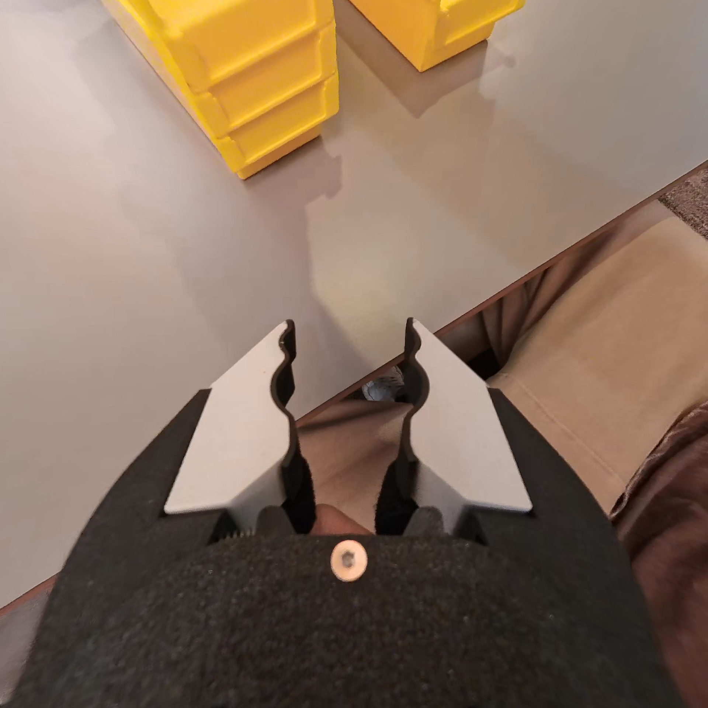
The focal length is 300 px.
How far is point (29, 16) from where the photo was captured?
0.307 m

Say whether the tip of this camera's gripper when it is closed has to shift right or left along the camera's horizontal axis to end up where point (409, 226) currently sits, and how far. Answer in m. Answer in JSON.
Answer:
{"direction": "right", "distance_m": 0.043}

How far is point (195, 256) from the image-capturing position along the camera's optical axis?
229mm

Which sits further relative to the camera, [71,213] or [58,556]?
[71,213]

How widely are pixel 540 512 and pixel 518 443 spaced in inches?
0.70

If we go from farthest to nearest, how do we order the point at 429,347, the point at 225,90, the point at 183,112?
the point at 183,112 → the point at 225,90 → the point at 429,347

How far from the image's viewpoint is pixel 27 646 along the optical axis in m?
0.220

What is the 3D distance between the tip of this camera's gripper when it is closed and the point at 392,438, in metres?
0.135

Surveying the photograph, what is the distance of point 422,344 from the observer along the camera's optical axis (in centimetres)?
11.5

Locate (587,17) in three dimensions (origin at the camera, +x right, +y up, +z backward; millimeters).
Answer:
(222, 320, -282)

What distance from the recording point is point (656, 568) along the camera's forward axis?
18.7 cm

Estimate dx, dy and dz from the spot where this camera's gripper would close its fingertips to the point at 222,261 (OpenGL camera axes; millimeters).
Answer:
(-101, 56, -75)

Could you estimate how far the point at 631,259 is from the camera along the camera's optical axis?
0.854 ft

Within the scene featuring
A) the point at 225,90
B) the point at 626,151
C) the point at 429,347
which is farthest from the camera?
the point at 626,151

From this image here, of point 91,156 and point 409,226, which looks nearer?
point 409,226

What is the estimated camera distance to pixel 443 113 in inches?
10.19

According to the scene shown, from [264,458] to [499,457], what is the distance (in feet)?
0.186

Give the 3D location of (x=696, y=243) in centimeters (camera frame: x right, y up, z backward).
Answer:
(30.1, 9.7, -26.1)

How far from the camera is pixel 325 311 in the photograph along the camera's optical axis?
21.5 centimetres

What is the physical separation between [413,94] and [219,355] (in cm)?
28.1

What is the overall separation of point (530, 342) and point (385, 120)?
233 millimetres

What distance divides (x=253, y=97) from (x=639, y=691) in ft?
0.870

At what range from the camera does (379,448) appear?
0.249m

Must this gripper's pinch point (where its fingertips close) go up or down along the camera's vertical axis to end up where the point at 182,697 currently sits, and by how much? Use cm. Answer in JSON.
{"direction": "down", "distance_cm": 5.7}

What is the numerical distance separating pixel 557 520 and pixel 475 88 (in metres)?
0.345

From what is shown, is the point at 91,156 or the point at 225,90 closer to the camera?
the point at 225,90

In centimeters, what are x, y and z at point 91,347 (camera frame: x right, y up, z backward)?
(-18.8, 0.4, -21.2)
